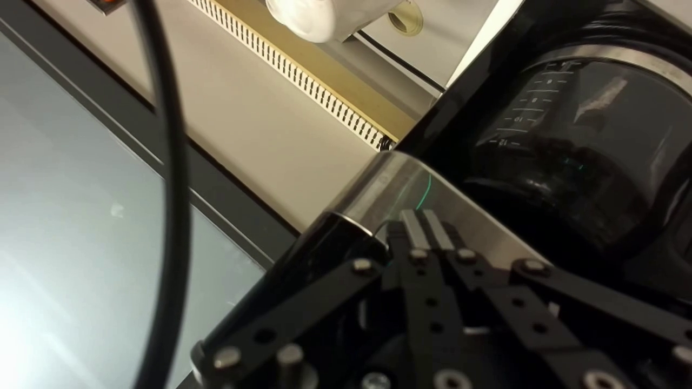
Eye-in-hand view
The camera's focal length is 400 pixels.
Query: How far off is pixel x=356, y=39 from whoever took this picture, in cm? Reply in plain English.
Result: In camera coordinates, pixel x=356, y=39 has a depth of 72.1 cm.
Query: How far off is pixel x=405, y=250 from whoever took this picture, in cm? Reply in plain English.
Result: In camera coordinates, pixel x=405, y=250 has a depth of 13.7 cm.
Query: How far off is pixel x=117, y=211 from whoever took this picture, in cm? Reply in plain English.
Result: In camera coordinates, pixel x=117, y=211 has a depth of 75.5 cm.
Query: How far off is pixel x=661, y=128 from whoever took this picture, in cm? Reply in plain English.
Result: In camera coordinates, pixel x=661, y=128 has a depth of 22.4 cm.
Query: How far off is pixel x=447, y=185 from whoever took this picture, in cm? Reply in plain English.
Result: In camera coordinates, pixel x=447, y=185 has a depth of 19.1 cm.
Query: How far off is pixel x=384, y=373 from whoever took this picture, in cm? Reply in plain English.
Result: In camera coordinates, pixel x=384, y=373 has a depth of 8.3 cm.
